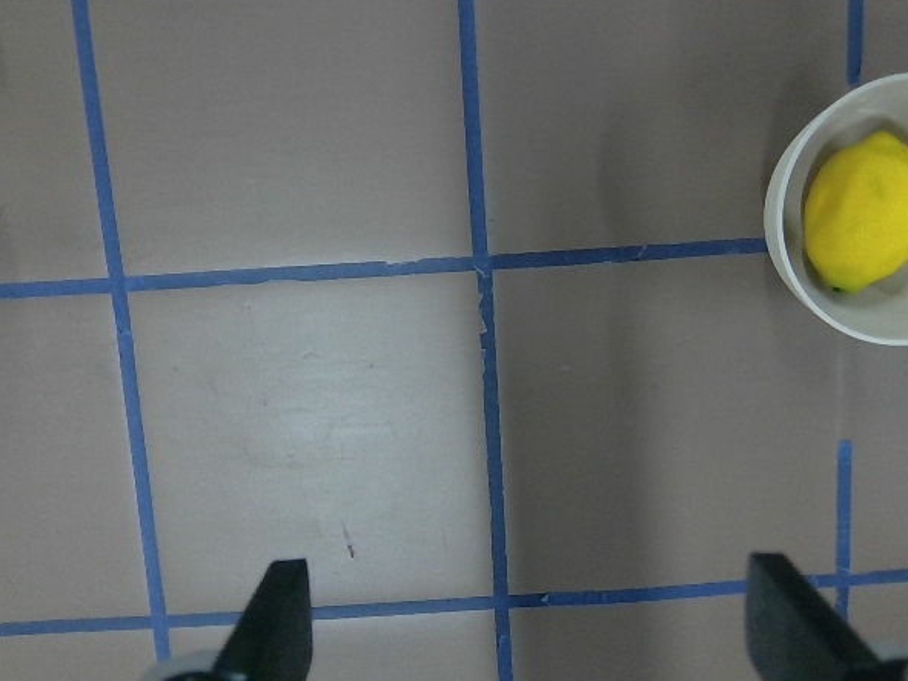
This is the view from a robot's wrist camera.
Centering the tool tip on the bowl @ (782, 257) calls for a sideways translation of 16.3 centimeters to the right.
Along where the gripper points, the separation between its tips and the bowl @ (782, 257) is 25.2 centimeters.
